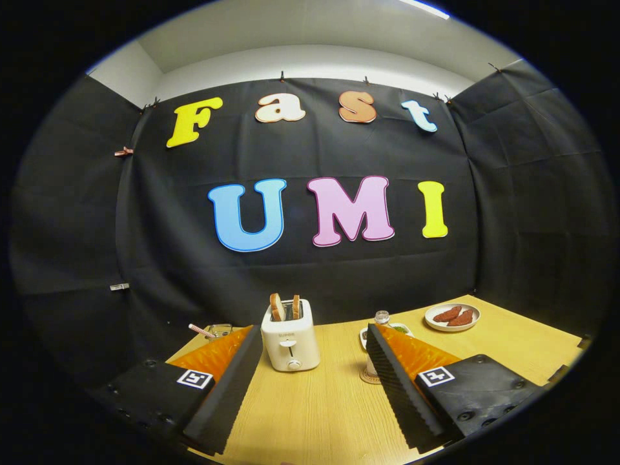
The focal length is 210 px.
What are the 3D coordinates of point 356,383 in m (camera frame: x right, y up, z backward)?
(0.097, -0.370, -0.334)

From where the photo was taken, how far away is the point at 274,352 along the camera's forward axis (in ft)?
1.305

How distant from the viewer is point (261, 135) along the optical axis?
79.4 centimetres

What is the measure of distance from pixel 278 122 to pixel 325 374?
3.408 feet

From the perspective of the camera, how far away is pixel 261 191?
0.773 metres

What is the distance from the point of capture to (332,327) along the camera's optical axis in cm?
62.2

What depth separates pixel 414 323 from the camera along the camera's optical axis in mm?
596

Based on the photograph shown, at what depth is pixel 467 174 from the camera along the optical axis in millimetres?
931

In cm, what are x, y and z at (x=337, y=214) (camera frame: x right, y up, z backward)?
(10.4, 8.1, -80.1)

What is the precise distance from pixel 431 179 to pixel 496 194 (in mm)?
434

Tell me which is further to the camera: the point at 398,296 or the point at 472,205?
the point at 472,205

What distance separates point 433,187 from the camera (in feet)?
2.894

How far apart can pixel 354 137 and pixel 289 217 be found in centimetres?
51.2

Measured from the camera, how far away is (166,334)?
26.40 inches

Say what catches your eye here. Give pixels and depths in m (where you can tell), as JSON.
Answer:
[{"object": "wooden table", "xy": [318, 407]}, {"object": "white toaster", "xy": [290, 345], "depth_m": 0.385}, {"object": "round coaster", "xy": [368, 378], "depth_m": 0.340}, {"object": "white plate", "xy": [452, 317], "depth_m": 0.541}, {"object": "striped straw", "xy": [200, 331], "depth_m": 0.438}, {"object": "small clear bottle", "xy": [382, 317]}]

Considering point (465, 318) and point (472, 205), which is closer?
point (465, 318)

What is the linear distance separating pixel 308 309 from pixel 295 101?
1.012 m

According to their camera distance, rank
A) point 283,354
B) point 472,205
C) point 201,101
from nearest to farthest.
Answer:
point 283,354
point 201,101
point 472,205
